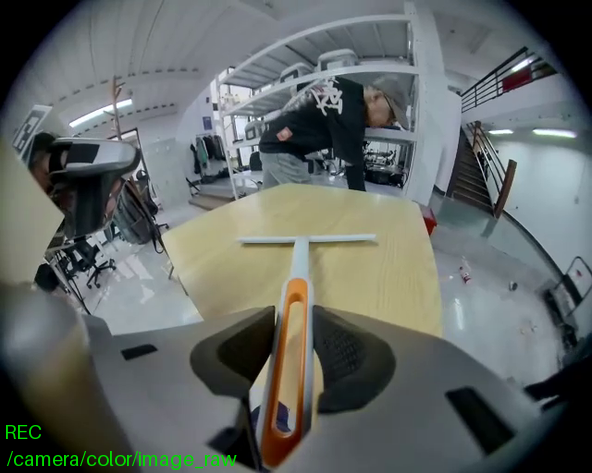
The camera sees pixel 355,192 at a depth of 18.2 in.
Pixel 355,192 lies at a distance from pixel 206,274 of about 19.6 in.
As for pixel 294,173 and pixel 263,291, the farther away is pixel 294,173.
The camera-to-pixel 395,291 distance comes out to 5.4 in.
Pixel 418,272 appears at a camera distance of 6.0 in.
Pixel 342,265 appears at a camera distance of 7.2 in.
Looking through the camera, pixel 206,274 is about 7.2 in away.
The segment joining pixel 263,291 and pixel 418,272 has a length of 8.2 in.
